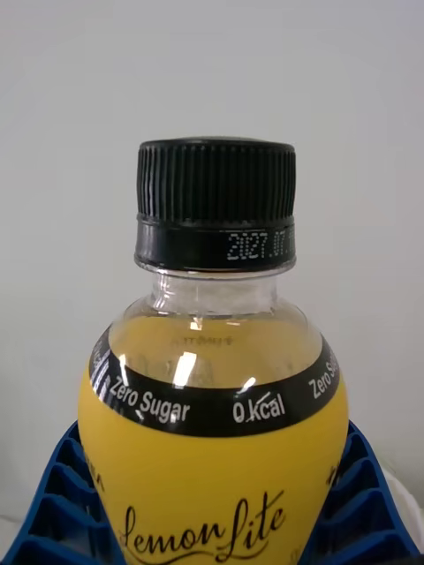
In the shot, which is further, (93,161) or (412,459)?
(93,161)

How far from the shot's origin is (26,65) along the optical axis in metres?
0.346

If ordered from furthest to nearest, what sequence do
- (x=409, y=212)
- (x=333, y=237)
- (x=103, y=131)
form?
1. (x=103, y=131)
2. (x=333, y=237)
3. (x=409, y=212)

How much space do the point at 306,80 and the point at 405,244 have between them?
15.5cm

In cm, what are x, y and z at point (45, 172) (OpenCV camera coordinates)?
(-17.4, -11.7, 36.3)

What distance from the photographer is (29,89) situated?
13.78 inches

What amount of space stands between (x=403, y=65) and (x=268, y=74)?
0.103m

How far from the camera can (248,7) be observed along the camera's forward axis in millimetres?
288

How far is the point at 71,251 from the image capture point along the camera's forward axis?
0.375 m

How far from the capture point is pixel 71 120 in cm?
35.1

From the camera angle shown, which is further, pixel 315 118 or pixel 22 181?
pixel 22 181

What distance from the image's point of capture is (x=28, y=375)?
41.5cm

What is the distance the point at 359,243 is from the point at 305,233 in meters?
0.045

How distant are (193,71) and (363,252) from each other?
223 mm

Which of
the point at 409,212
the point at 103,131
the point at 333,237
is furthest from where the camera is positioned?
the point at 103,131

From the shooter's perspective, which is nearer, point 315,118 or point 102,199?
point 315,118

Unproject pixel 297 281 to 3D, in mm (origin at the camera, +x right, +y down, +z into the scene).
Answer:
(80, -2, 319)

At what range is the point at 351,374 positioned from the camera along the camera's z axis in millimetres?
316

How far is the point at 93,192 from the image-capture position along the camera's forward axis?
0.360 metres

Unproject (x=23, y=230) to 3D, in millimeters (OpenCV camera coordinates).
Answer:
(-207, -58, 381)

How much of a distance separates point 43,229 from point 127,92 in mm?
168

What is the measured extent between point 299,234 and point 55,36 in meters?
0.308

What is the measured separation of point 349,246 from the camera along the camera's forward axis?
0.294m
